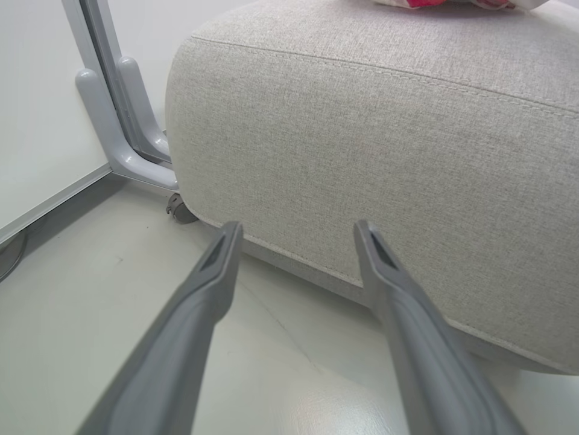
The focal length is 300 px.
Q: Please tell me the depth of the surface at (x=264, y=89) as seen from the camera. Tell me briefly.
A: Around 0.257 m.
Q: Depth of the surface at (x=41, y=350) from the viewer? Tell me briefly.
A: It's 0.400 m away.
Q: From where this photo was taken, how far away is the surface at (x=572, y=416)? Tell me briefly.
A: 0.317 m.
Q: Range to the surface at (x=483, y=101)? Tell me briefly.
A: Looks like 0.191 m.
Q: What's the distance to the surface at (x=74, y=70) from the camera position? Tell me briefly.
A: The camera is 0.461 m from the surface at (x=74, y=70).
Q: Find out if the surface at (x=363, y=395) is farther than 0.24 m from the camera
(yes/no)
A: yes
